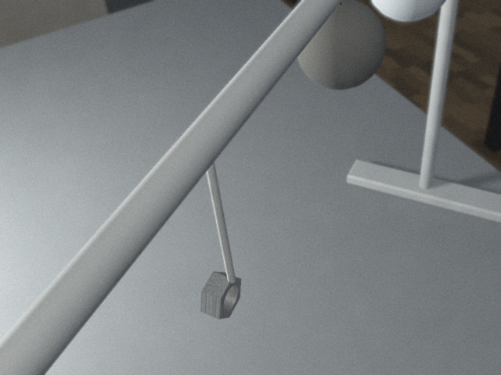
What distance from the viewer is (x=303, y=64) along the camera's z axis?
27.0 centimetres

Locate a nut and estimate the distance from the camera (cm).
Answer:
(218, 295), 22.8 cm

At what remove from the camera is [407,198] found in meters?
0.636

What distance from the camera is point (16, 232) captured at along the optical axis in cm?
65.8

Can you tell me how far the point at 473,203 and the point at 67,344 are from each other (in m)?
0.537

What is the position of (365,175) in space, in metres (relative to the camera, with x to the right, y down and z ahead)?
(0.122, -0.013, 0.653)

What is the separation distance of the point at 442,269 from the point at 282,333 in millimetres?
162

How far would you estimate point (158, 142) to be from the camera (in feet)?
2.455

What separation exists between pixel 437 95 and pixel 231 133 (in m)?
0.408

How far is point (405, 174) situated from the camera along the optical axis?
648mm

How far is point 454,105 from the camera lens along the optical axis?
211.7 centimetres

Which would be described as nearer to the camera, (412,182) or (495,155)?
(412,182)

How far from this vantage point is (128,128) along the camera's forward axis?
775mm

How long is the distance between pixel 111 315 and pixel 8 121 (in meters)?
0.373

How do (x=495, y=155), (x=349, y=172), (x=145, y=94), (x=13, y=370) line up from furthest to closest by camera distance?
(x=495, y=155)
(x=145, y=94)
(x=349, y=172)
(x=13, y=370)

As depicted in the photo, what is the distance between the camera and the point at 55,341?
0.136 meters

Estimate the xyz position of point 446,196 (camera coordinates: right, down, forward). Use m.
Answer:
(0.197, 0.009, 0.619)

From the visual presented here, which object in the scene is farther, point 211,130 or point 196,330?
point 196,330
